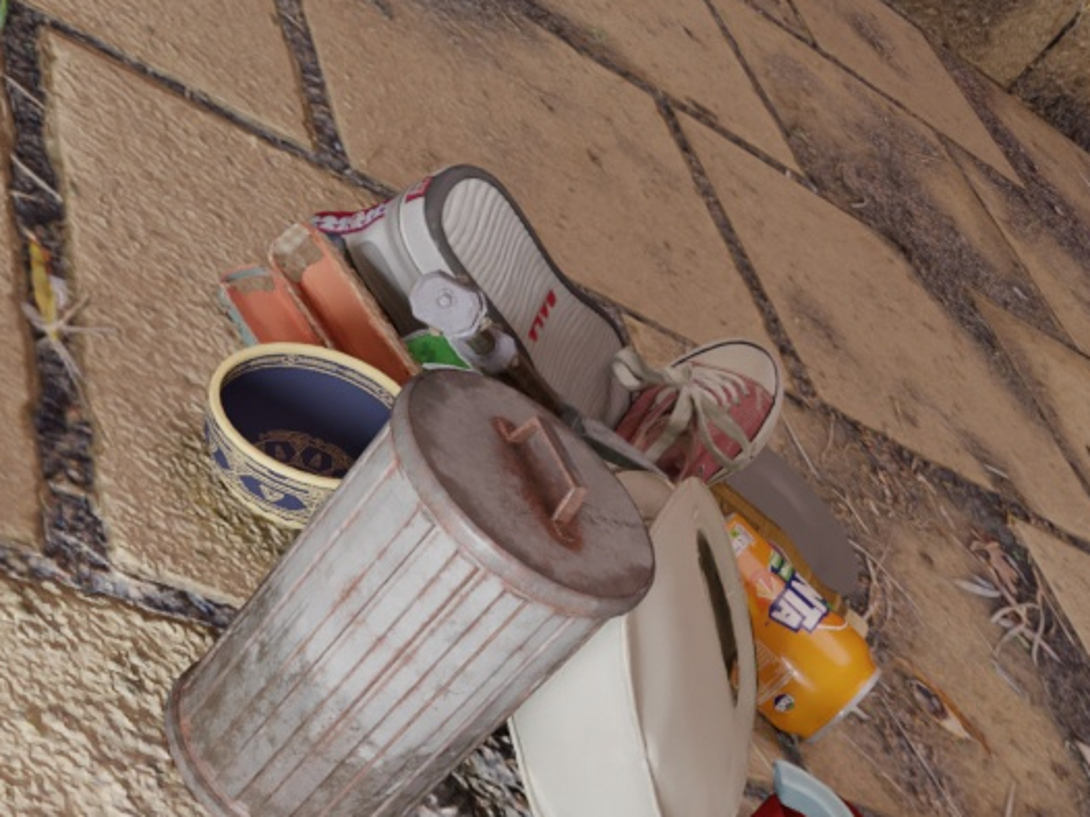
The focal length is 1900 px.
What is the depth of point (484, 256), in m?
1.16
